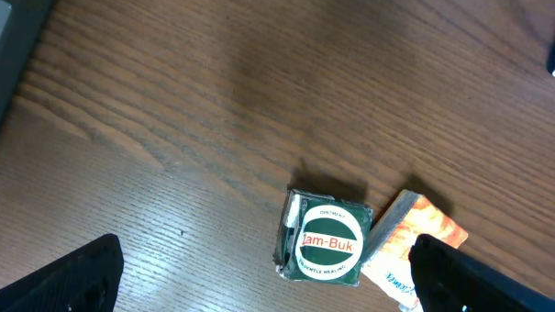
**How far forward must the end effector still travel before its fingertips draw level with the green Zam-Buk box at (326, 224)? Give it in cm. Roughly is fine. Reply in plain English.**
Looking down the gripper's axis, the fingertips are behind the green Zam-Buk box by 10 centimetres.

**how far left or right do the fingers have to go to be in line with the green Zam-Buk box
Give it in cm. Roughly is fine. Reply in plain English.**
Taken left-right from the claw, the green Zam-Buk box is located 5 centimetres right.

